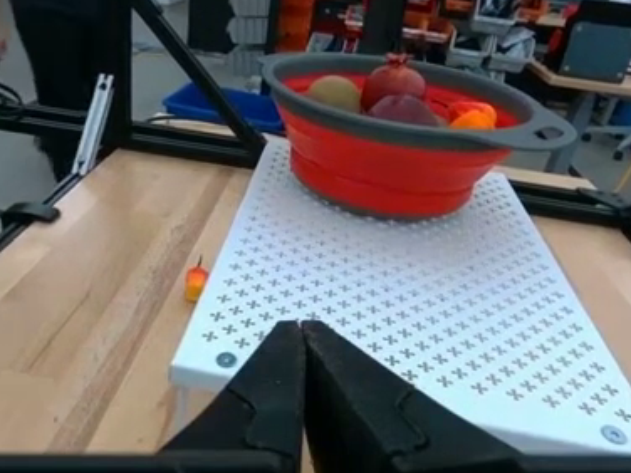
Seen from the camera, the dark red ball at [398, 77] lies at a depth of 40.6cm.
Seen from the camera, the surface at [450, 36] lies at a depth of 245.1cm.
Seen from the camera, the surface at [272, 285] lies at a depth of 30.0cm.
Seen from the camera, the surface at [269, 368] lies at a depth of 8.1cm.
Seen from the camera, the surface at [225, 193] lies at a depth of 71.3cm.
